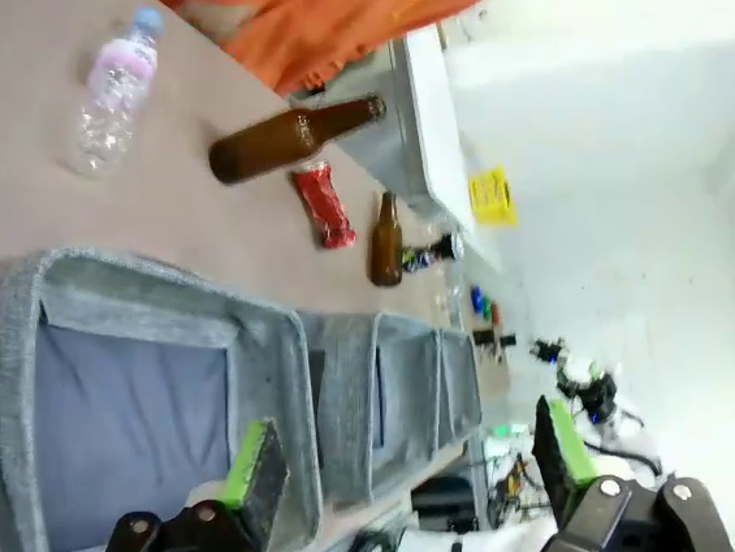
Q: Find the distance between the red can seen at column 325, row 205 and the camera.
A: 63.5 cm
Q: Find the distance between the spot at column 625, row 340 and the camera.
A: 326.8 cm
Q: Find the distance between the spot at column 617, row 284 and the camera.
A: 337.7 cm
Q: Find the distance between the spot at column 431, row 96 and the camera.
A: 161.4 cm
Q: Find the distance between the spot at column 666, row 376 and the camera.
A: 304.9 cm
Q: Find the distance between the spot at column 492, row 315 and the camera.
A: 274.8 cm
